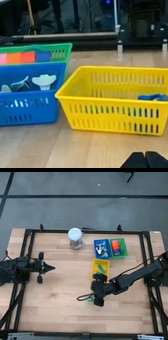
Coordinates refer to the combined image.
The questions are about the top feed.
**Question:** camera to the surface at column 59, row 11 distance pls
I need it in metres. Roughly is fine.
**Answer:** 3.08 metres

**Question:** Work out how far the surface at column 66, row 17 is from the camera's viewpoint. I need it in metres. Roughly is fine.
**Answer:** 3.13 metres

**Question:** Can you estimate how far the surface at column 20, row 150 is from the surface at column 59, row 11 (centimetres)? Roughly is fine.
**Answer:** 283 centimetres

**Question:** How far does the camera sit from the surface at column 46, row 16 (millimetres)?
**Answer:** 3077 millimetres

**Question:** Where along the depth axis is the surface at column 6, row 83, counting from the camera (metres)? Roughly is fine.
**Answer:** 0.50 metres

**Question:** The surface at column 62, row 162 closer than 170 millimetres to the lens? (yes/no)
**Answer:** No

